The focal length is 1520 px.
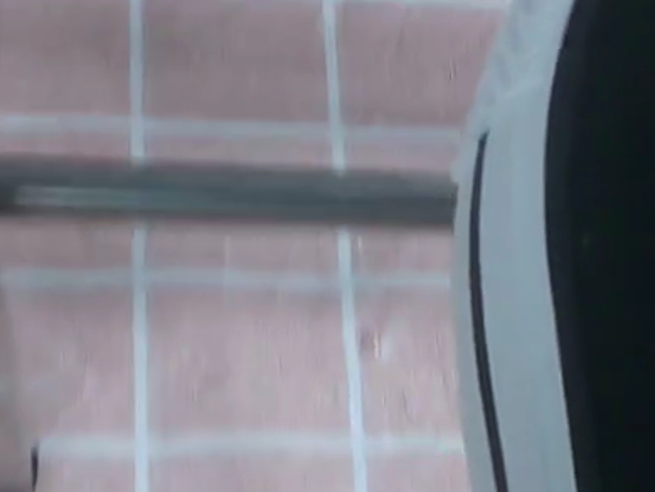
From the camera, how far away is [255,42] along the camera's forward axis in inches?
15.32

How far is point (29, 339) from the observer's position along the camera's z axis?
1.114 ft

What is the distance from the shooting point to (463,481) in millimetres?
336

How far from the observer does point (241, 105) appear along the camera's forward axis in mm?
379

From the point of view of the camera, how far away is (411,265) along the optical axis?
1.200 feet

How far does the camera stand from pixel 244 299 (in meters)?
0.354

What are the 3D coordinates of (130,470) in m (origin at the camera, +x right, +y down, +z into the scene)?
(-0.043, 0.049, 0.329)

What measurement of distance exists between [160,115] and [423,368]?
8.9cm

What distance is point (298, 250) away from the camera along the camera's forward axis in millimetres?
363

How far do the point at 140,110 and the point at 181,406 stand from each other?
78mm

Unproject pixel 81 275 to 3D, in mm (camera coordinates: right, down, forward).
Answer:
(-56, 7, 350)

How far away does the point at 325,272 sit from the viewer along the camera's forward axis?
14.24 inches

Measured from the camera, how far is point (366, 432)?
342 mm

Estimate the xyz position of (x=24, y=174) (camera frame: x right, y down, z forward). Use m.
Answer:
(-0.050, -0.012, 0.256)
